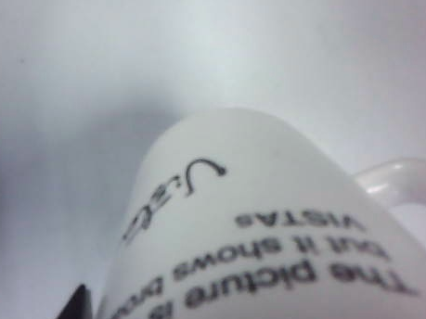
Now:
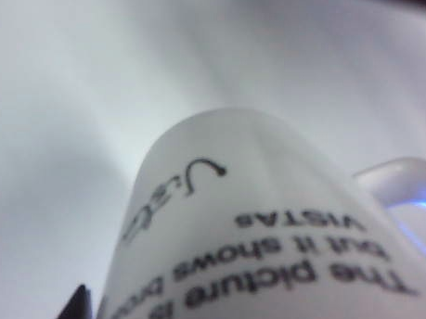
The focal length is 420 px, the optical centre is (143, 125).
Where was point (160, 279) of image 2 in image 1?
moved
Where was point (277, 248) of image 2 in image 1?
on the gripper
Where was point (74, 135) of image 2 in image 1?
[388, 41]
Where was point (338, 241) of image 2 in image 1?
on the gripper
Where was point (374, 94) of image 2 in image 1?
out of view
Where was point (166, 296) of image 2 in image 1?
moved
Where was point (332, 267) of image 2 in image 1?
on the gripper
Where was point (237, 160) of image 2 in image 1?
moved
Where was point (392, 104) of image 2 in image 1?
out of view
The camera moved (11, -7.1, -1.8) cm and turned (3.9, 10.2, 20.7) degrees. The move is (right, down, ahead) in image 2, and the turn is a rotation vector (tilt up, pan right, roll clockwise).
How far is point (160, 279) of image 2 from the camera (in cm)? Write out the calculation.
Match in image 1: it moved, so can't triangulate
Depth ~ 7.5 cm
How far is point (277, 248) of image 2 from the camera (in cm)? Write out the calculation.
Match in image 1: it moves with the camera, so can't triangulate
Depth ~ 7.2 cm
